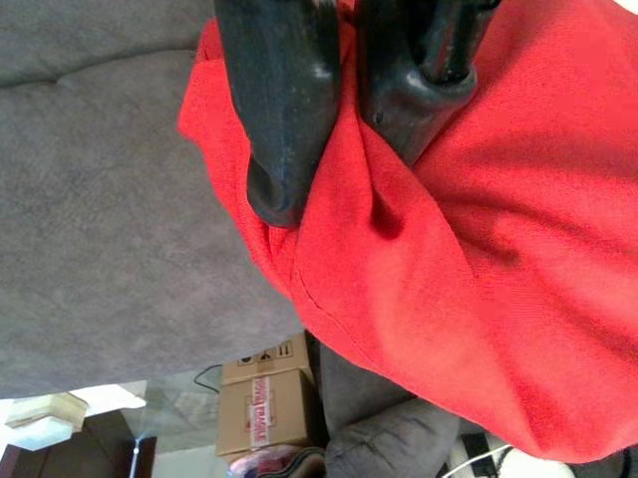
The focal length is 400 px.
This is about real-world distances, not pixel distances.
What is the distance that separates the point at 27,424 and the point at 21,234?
728 mm

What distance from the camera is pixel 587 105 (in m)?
0.10

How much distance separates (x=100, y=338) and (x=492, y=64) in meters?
0.33

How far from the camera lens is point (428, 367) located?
72 mm

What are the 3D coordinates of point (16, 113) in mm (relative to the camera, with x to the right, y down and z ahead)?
(-209, -85, 267)

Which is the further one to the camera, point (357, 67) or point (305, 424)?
point (305, 424)

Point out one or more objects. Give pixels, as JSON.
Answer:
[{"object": "pillow", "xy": [478, 279]}]

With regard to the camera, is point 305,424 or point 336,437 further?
point 305,424

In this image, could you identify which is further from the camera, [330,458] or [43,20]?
[330,458]

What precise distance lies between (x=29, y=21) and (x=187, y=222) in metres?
0.17

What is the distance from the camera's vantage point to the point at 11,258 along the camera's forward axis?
270 mm

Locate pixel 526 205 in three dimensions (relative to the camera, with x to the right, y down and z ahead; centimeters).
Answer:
(4.5, -0.7, 8.6)

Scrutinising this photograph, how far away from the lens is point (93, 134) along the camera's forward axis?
0.858 ft

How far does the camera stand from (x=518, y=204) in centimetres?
8.6

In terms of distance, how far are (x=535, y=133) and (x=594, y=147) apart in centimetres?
1.4

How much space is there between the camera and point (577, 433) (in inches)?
3.37

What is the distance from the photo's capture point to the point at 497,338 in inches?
3.23

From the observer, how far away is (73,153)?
26.0 cm
